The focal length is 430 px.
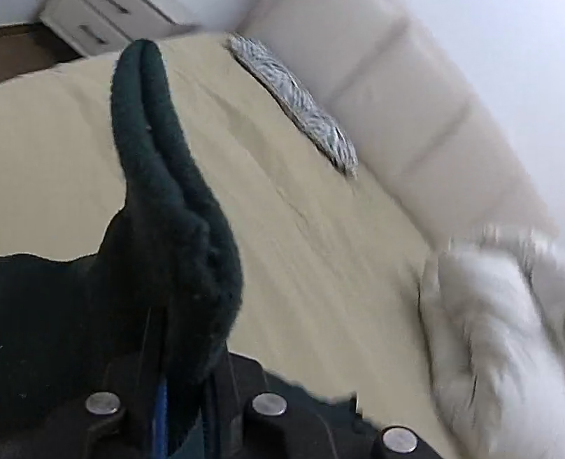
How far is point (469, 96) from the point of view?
5.346 ft

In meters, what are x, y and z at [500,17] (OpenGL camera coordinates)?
(1.041, 0.901, -1.590)

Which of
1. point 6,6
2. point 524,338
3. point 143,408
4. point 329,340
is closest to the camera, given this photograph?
point 143,408

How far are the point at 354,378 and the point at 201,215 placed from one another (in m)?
0.494

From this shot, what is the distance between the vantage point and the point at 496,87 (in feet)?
5.653

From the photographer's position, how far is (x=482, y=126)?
5.468ft

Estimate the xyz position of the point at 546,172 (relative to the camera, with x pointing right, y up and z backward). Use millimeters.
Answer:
(1365, 257, -1870)

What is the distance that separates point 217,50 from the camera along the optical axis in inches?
46.51

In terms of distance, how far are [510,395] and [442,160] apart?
4.049ft

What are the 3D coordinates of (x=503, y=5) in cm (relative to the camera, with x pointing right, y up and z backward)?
(106.4, 95.5, -156.4)

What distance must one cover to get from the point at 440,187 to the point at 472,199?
175 millimetres

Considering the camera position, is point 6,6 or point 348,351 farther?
point 6,6

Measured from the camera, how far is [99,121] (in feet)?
1.390

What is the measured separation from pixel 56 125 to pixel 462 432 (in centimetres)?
80.2

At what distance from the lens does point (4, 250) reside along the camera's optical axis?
0.755ft

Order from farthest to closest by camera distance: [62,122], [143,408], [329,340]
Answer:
[329,340] > [62,122] > [143,408]

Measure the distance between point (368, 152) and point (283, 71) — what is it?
1.719 feet

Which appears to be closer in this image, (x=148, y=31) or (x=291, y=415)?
(x=291, y=415)

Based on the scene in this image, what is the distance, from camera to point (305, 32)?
155.3 centimetres

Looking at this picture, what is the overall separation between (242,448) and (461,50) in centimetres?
197.4

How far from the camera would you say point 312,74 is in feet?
5.254

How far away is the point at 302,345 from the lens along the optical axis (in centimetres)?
47.2

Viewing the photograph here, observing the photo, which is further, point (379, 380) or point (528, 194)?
point (528, 194)
